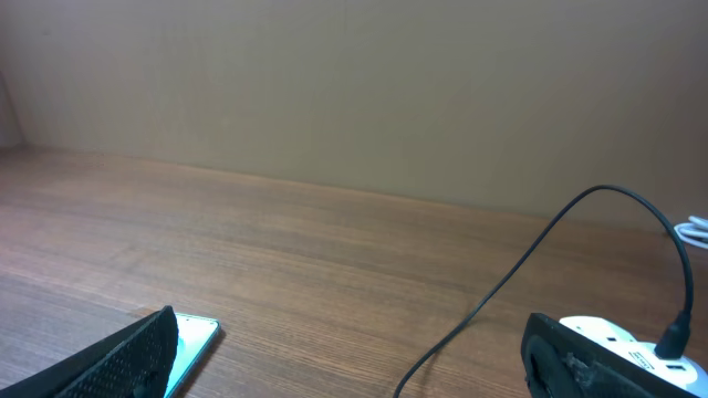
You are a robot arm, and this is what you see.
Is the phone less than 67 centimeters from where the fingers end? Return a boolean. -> True
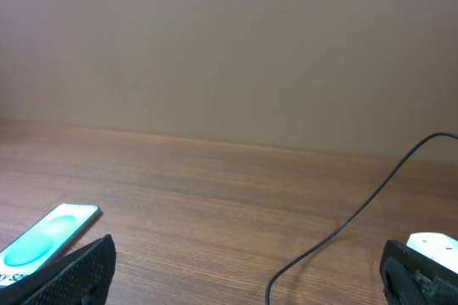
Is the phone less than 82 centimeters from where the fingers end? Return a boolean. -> True
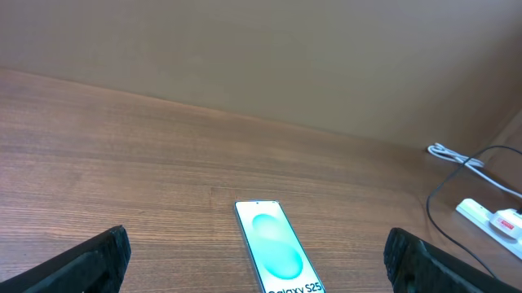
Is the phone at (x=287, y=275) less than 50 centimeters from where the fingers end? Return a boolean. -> True
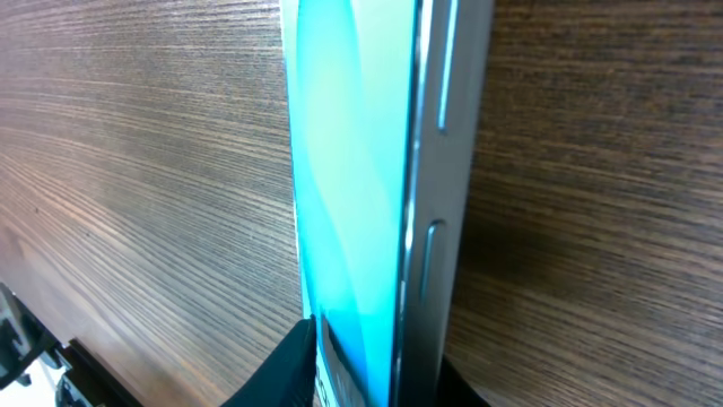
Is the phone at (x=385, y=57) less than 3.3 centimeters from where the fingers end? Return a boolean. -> False
